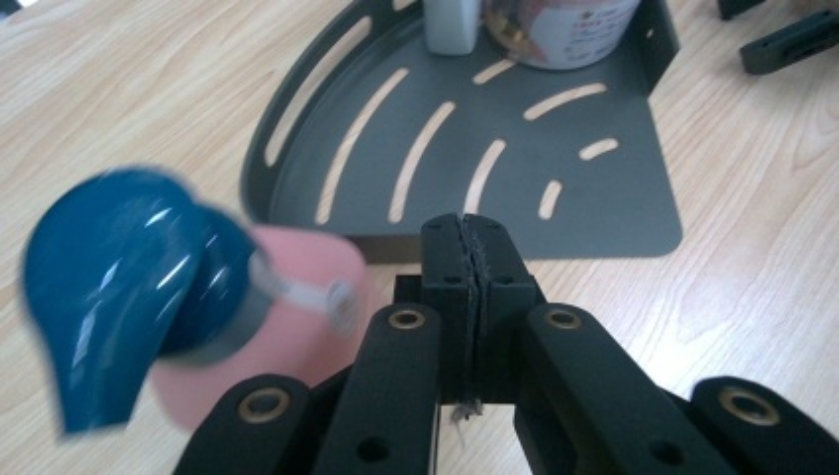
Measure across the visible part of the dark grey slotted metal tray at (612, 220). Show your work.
True size ≈ 22.1 cm
Edge pixels: (258, 131), (653, 131)
Size in pixels = 653 - 258 = 395 px
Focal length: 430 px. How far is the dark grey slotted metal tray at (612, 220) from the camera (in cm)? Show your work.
Distance = focal length * true size / size in pixels = 430 * 22.1 / 395 = 24.1 cm
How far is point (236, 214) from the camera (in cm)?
24.1
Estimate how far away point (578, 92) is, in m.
0.262
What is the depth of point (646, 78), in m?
0.259
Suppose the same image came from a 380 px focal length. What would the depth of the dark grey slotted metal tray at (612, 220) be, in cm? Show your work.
Distance = focal length * true size / size in pixels = 380 * 22.1 / 395 = 21.3 cm
